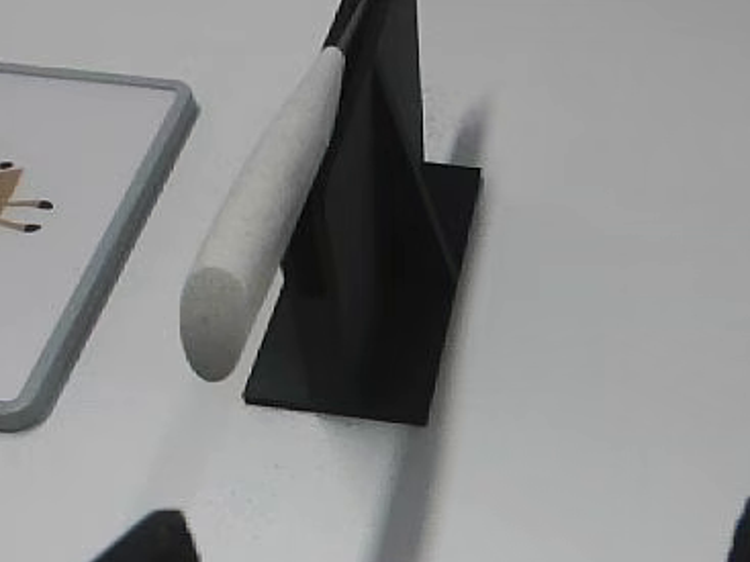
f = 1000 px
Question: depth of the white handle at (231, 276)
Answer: 0.271 m

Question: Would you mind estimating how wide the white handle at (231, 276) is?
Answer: 0.021 m

